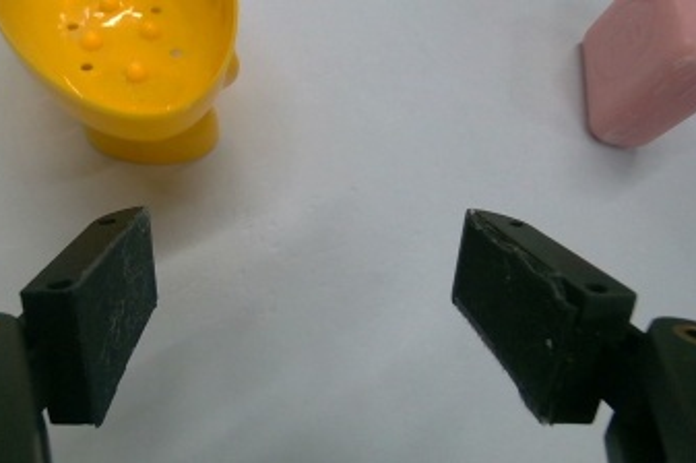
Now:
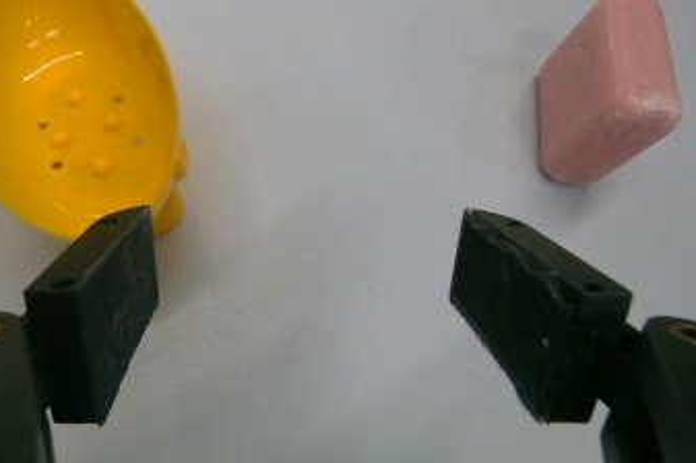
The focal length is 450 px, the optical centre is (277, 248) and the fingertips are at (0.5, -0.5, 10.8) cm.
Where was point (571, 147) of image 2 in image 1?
[627, 101]
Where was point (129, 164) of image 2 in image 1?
[167, 73]
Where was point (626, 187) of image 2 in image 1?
[674, 154]
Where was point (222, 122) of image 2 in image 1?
[260, 55]
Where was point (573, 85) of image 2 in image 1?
[629, 40]
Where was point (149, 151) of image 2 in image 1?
[189, 63]
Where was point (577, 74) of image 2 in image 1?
[634, 27]
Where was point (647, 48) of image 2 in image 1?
out of view
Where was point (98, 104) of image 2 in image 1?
[134, 12]
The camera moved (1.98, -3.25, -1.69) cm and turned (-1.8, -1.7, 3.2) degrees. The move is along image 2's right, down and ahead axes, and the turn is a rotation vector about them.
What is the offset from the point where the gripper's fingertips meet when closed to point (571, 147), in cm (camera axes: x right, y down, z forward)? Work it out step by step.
Same point in image 1: (627, 101)
Lens distortion: small
Without the rotation = (627, 101) rotated by (1.8, 1.7, -3.2) degrees = (644, 61)
Parallax in y = 61 - 147 = -86 px
Pixels from centre = 61 - 248 = -187 px
Depth = (focal length * move down - pixels from centre * move ahead) / parallax = (450 * (-3.25) - (-187) * (-1.69)) / (-86) = (-1462.5 - 316.03) / (-86) = -1778.53 / (-86) = 20.7 cm
Right of the camera: about 13.7 cm
Down from the camera: about -4.7 cm
Offset = (right, down, depth) - fingertips = (13.7, -4.7, 20.7) - (0.5, -0.5, 10.8) = (13.2, -4.2, 9.9) cm
Would the fingertips close on that exact spot? no
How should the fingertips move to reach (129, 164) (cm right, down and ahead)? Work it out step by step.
Same point in image 1: (167, 73)
Lens distortion: small
Without the rotation = (167, 73) rotated by (1.8, 1.7, -3.2) degrees = (170, 64)
Parallax in y = 64 - 164 = -100 px
Pixels from centre = 64 - 248 = -184 px
Depth = (focal length * move down - pixels from centre * move ahead) / parallax = (450 * (-3.25) - (-184) * (-1.69)) / (-100) = (-1462.5 - 310.96) / (-100) = -1773.46 / (-100) = 17.7 cm
Right of the camera = (x - centre x) * depth / focal length = (129 - 277) * 17.7 / 450 = -5.8 cm
Down from the camera = (y - centre y) * depth / focal length = (164 - 248) * 17.7 / 450 = -3.3 cm
Offset = (right, down, depth) - fingertips = (-5.8, -3.3, 17.7) - (0.5, -0.5, 10.8) = (-6.3, -2.8, 6.9) cm
Would the fingertips close on that exact spot? no
